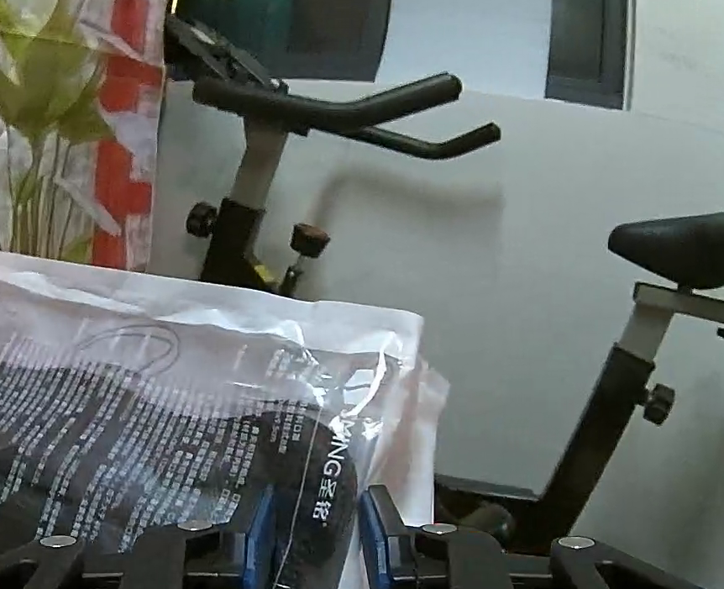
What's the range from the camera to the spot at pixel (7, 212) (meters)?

0.57

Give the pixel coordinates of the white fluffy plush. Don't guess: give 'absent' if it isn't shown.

absent

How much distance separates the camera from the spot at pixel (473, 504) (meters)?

0.77

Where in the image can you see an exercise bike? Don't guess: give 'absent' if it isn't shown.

(641, 312)

